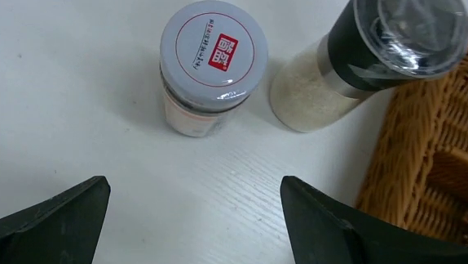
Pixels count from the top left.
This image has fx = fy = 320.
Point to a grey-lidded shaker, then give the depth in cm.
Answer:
(372, 38), 15 cm
